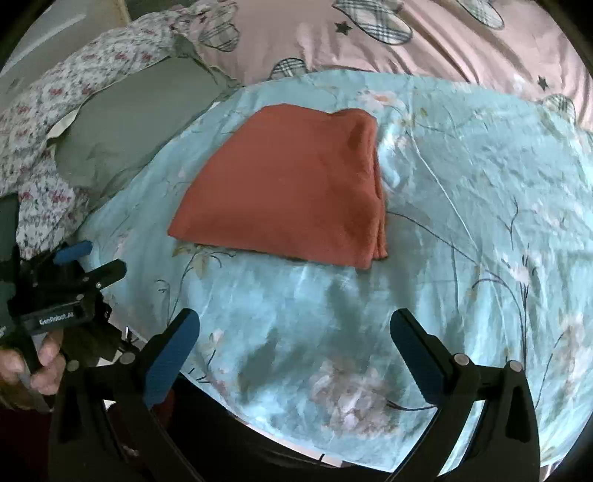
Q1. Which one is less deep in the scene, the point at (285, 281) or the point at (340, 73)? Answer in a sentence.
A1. For the point at (285, 281) versus the point at (340, 73), closer to the camera is the point at (285, 281).

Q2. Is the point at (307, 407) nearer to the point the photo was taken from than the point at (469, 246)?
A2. Yes

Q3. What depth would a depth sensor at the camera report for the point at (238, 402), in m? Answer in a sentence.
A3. The point at (238, 402) sits 0.150 meters from the camera.

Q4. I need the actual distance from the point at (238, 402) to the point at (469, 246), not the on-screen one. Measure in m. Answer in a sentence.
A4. The straight-line distance between the point at (238, 402) and the point at (469, 246) is 0.236 meters.

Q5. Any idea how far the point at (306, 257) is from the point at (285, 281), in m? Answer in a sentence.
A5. The distance from the point at (306, 257) to the point at (285, 281) is 0.028 meters.

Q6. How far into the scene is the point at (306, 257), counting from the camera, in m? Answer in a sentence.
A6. Along the camera's viewing axis, the point at (306, 257) is 0.195 meters out.

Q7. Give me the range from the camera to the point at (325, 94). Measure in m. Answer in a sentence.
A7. The camera sees the point at (325, 94) at a depth of 0.448 meters.

